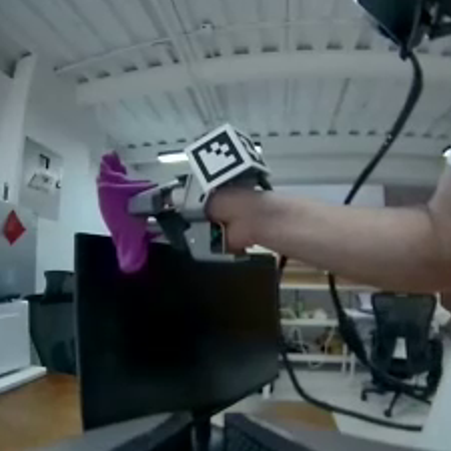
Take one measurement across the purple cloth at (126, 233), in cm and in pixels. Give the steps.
True size ≈ 15.2 cm
Endpoints: (126, 167), (126, 271)
Size in the image = 271 - 167 = 104 px
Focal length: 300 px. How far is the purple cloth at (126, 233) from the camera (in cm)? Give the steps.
Depth = focal length * true size / size in the image = 300 * 15.2 / 104 = 43.8 cm
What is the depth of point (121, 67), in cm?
222.0
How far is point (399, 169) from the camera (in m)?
3.255
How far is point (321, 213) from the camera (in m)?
0.334
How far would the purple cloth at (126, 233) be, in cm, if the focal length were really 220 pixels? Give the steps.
Depth = focal length * true size / size in the image = 220 * 15.2 / 104 = 32.2 cm
